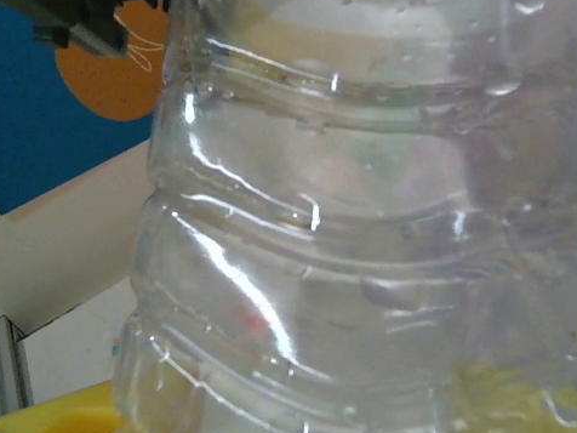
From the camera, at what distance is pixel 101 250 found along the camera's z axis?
68.3cm

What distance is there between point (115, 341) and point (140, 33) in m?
0.37

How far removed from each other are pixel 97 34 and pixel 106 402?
101 millimetres

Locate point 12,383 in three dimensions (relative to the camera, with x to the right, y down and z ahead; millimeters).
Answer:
(-313, 190, 555)

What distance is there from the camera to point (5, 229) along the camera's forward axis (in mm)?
602

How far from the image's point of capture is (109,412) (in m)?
0.07

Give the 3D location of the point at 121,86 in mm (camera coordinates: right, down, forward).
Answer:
(-206, -161, 599)

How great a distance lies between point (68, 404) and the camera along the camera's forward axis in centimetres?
7.3

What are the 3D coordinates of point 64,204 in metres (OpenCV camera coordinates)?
(-0.287, -0.016, 0.627)

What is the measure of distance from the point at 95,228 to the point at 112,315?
133mm

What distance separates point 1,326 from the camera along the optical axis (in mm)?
638

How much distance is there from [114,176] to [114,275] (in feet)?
0.51

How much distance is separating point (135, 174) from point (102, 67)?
14.6 centimetres

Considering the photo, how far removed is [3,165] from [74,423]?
588mm

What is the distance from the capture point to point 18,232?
0.61 m

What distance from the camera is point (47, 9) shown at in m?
0.10

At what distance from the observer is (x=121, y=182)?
2.147ft

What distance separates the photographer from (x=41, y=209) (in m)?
0.61
